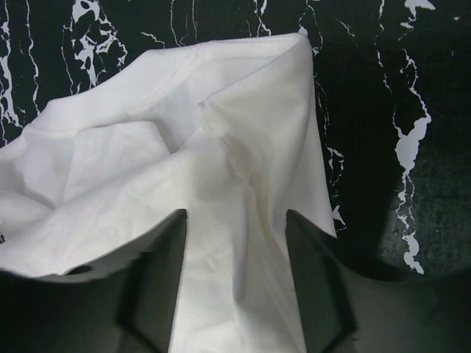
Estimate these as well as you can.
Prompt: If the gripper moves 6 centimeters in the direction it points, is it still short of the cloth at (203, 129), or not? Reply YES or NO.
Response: NO

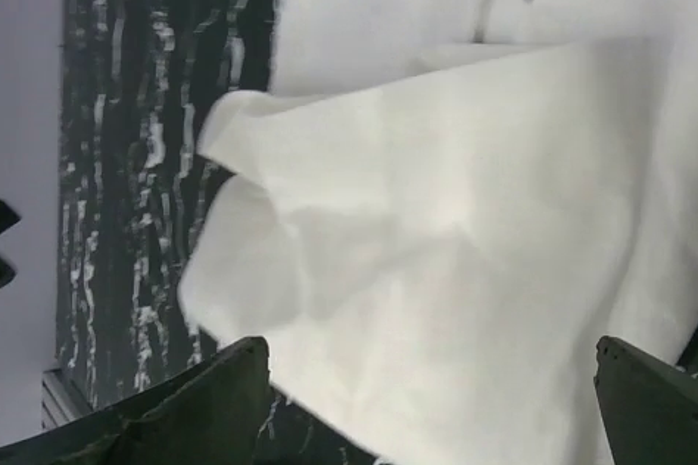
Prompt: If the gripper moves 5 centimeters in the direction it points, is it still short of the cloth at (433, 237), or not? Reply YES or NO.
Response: YES

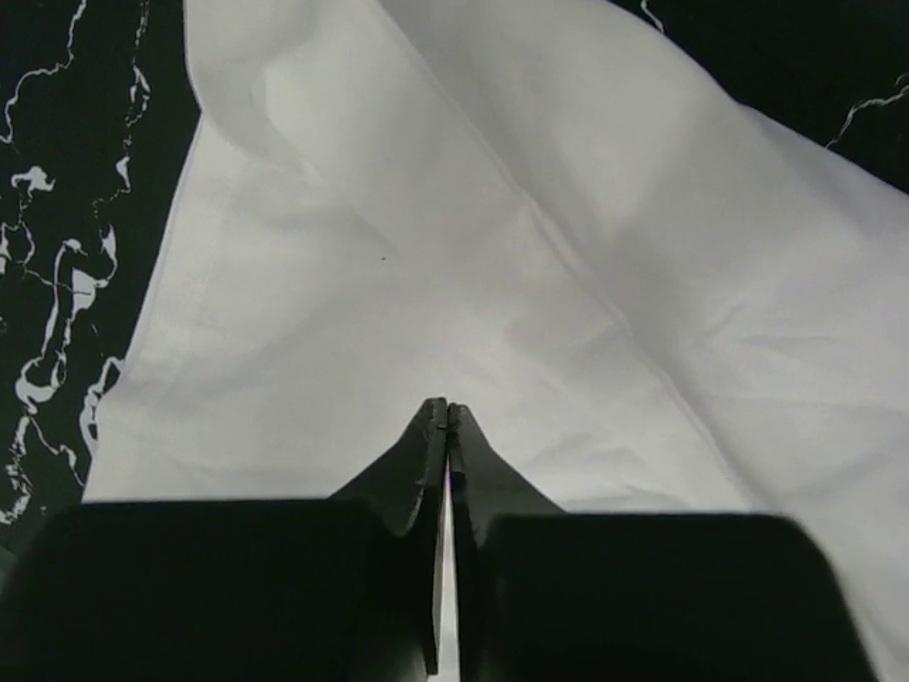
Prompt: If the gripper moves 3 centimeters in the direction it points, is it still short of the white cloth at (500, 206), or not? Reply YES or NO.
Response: YES

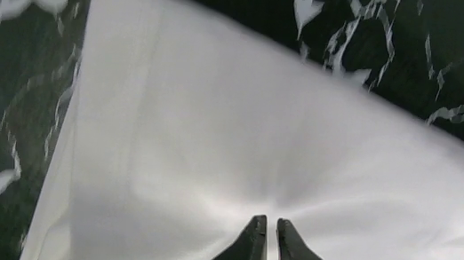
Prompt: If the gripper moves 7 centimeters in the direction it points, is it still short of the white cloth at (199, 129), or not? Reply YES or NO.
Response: NO

